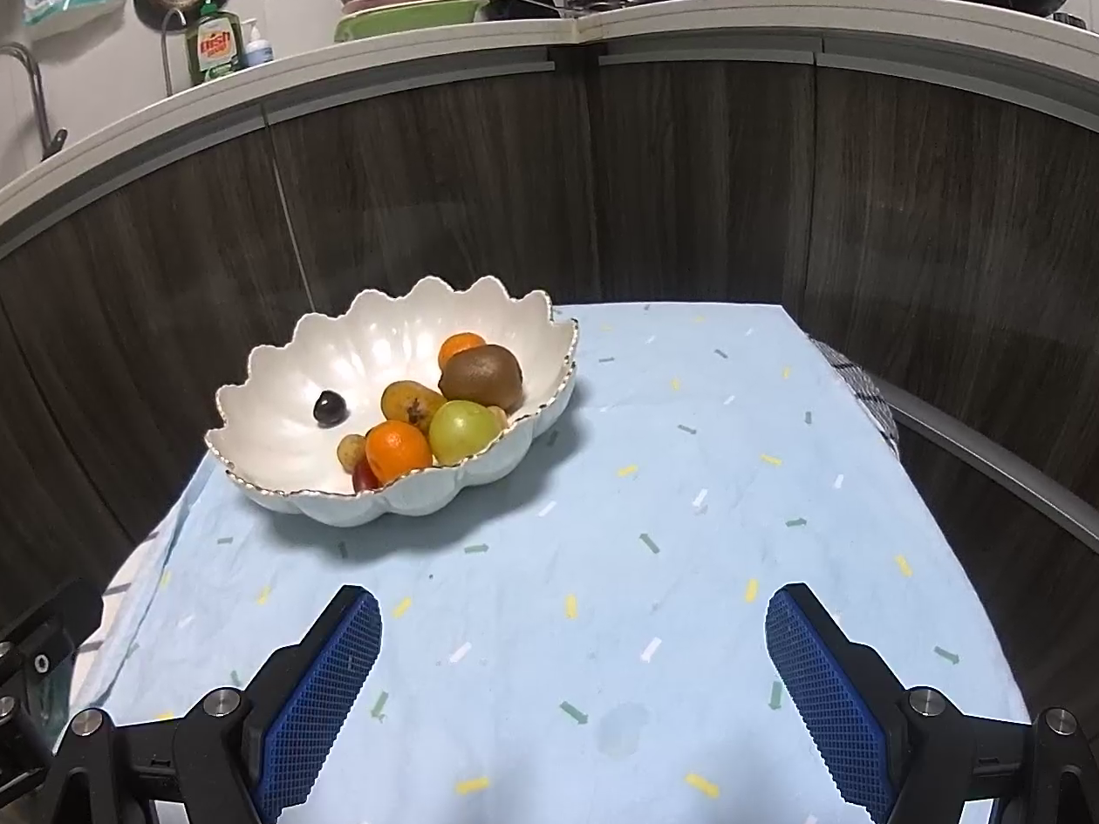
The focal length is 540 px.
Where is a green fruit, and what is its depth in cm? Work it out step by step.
Location: (462, 429)
Opposite edges: (432, 450), (487, 409)
Size in pixels = √((487 − 432)² + (450 − 409)²) = 69 px
True size ≈ 4.4 cm
Distance = focal length × true size / size in pixels = 540 × 4.4 / 69 = 34.4 cm
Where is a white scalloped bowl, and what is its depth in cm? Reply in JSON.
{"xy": [286, 381], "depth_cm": 41.9}
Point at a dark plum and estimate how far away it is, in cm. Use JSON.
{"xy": [330, 407], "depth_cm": 40.8}
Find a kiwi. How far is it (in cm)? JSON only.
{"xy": [482, 375], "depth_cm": 37.9}
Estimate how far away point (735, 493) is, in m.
0.328
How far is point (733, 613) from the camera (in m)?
0.260
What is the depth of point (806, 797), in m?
0.175
